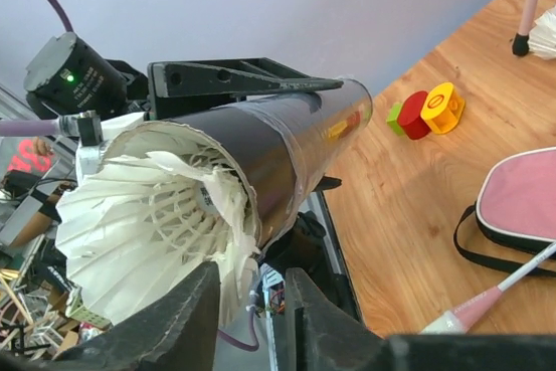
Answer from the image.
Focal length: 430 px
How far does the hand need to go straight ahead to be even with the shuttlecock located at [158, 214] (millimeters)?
Looks like 23 mm.

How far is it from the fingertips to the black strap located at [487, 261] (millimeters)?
About 336 mm.

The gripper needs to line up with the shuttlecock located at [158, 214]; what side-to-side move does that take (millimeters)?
It comes to 35 mm left.

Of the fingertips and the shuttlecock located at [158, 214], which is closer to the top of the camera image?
The shuttlecock located at [158, 214] is nearer the top of the camera image than the fingertips.

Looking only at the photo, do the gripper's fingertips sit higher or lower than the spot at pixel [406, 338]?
In the photo, the gripper's fingertips appear higher than the spot at pixel [406, 338].

